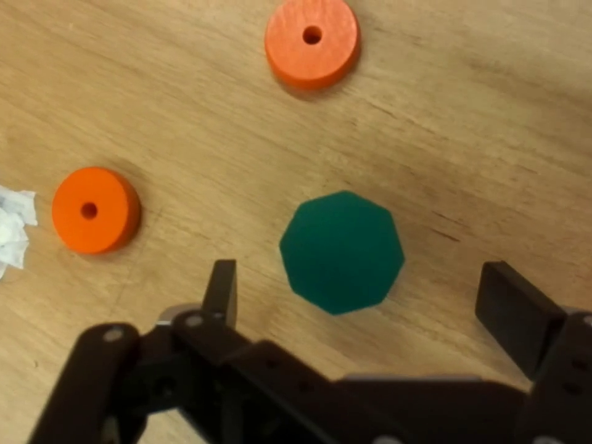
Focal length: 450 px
Operator: Give the pixel coordinates of a green block. Write "None" for anything that's not in the picture.
Robot: x=342, y=252
Operator: Camera-to-point at x=488, y=89 range? (in millimetres)
Robot: 175 mm.
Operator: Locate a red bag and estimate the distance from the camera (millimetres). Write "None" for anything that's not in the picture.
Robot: None
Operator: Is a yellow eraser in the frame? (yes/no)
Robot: No.
